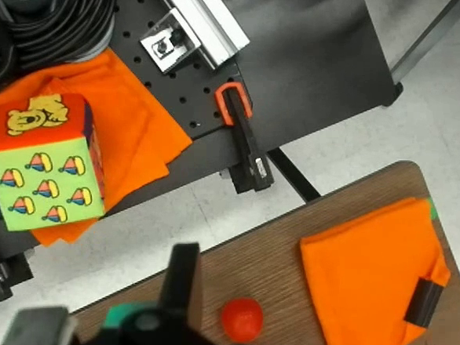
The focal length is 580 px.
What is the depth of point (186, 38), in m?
0.549
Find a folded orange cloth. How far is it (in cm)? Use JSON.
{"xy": [370, 287], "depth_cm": 61.4}
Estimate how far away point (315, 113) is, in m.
0.600
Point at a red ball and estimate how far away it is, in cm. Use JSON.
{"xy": [241, 319], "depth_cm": 57.4}
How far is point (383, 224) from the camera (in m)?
0.606
